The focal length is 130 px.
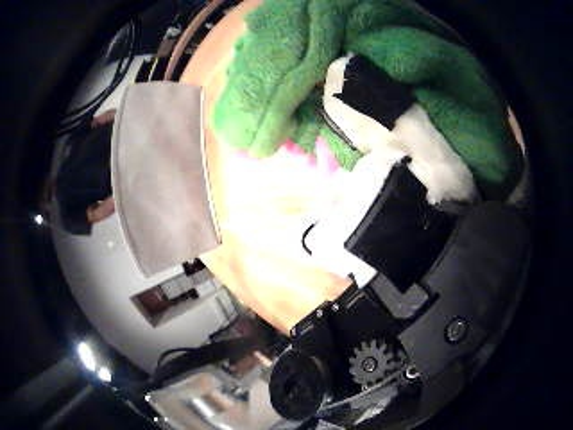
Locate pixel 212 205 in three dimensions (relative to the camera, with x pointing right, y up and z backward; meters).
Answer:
(-0.132, 0.012, -0.234)

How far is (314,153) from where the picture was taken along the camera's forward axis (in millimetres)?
91

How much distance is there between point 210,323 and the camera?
2.75 metres

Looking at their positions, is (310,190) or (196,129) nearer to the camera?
(310,190)

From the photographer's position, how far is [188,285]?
7.485 ft

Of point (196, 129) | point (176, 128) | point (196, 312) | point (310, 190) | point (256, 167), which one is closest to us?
point (310, 190)

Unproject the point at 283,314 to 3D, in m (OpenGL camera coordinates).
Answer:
(0.000, -0.170, -0.190)

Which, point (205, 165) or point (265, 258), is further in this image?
point (205, 165)

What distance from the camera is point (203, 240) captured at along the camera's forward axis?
8.88 inches

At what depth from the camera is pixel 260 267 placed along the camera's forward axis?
186 millimetres

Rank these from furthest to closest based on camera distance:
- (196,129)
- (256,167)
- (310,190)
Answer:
(196,129)
(256,167)
(310,190)

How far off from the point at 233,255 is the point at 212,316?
422.3 centimetres

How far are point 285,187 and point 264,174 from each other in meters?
0.03

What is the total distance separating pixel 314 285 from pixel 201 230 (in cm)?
20.8

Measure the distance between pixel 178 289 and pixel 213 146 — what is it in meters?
3.31

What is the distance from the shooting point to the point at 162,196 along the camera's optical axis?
16.3cm

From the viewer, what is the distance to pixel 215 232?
0.802 ft

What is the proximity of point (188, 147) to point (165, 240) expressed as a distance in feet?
0.52

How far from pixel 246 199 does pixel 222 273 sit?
0.28 metres

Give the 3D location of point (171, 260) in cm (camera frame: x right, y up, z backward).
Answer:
(-19.0, -8.3, -17.8)

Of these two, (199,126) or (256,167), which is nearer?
(256,167)

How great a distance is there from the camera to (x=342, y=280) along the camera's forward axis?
10.4cm

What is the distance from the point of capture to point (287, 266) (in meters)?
0.15
